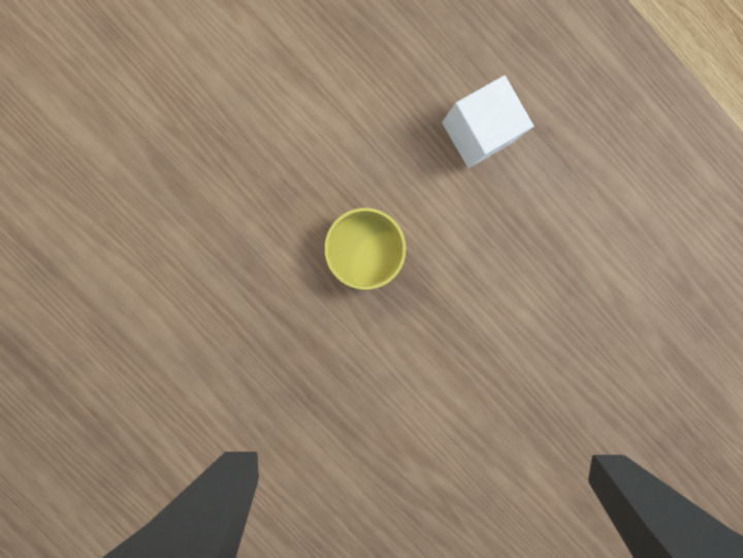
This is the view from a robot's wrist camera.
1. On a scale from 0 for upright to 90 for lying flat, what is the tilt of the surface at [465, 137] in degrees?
0°
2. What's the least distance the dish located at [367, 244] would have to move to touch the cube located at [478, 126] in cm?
7.1 cm
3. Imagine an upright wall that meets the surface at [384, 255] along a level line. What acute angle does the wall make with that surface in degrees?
90°
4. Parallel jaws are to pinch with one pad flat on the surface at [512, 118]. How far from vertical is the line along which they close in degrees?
0°
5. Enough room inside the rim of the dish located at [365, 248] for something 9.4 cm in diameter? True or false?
false
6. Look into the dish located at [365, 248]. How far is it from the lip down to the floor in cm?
1.6 cm
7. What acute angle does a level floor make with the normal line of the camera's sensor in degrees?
84°
